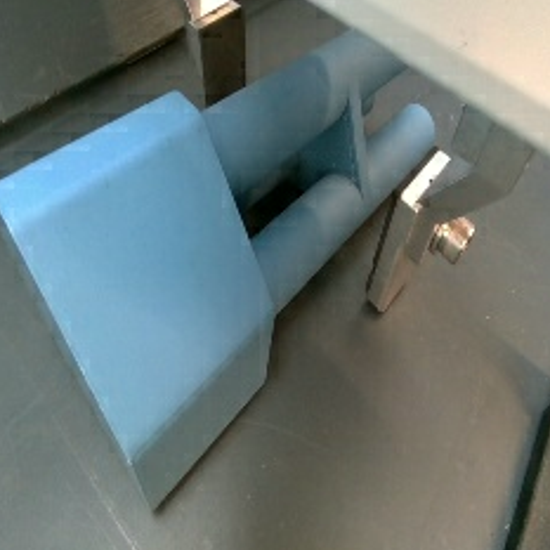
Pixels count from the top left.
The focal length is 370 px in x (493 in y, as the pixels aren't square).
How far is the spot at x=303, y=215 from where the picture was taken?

The spot at x=303, y=215 sits about 117 millimetres away.

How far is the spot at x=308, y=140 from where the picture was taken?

The spot at x=308, y=140 sits about 111 millimetres away.

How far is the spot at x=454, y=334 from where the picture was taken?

The spot at x=454, y=334 sits about 129 millimetres away.

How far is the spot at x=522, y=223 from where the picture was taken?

The spot at x=522, y=223 sits about 157 millimetres away.

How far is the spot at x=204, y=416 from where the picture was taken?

The spot at x=204, y=416 sits about 88 millimetres away.

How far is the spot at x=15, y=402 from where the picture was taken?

The spot at x=15, y=402 sits about 107 millimetres away.

